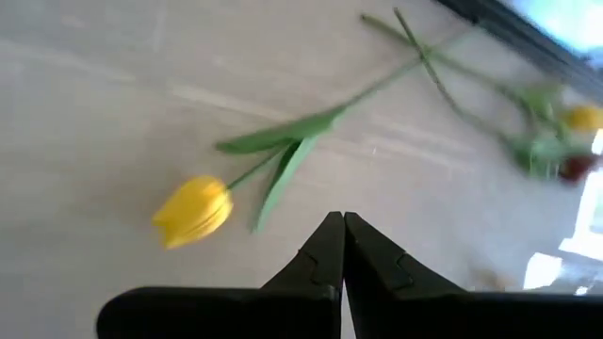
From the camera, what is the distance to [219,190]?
0.618 ft

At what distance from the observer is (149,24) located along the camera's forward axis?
0.604ft

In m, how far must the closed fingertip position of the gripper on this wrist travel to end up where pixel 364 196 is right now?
0.155

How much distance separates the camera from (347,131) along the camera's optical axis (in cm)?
24.6

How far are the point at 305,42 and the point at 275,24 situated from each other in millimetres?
25

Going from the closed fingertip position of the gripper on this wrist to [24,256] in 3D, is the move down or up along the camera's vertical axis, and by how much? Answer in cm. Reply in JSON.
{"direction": "down", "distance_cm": 2.9}

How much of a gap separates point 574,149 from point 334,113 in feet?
1.097

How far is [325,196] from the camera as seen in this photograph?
244 mm

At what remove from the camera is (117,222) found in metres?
0.188

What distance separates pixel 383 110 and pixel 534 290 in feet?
1.033

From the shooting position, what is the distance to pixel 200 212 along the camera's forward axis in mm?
182

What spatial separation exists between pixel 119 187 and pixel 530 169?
406mm

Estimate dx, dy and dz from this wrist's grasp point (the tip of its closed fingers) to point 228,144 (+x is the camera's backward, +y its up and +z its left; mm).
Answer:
(-100, 38, 62)

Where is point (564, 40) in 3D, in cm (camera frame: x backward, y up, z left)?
(-33.4, 14.6, -28.8)

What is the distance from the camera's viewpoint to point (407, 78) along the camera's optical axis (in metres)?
0.265

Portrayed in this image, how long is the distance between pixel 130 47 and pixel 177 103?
41 mm

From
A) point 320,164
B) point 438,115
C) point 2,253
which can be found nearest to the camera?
point 2,253

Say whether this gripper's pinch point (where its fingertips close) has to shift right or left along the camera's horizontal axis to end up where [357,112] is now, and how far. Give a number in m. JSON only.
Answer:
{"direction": "right", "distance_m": 0.033}

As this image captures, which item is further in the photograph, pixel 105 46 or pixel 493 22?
pixel 493 22

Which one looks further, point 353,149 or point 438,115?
point 438,115

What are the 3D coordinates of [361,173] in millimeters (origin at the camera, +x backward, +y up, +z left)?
(-256, -1, -47)

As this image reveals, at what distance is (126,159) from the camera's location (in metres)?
0.187

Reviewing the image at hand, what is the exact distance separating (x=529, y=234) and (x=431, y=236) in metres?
0.158

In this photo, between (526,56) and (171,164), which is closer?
(171,164)

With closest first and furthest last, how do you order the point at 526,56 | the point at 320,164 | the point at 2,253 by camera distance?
1. the point at 2,253
2. the point at 320,164
3. the point at 526,56

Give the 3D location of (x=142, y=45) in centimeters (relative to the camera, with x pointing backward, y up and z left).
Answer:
(-18.4, 7.7, 9.8)

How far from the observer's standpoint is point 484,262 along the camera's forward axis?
33.0cm
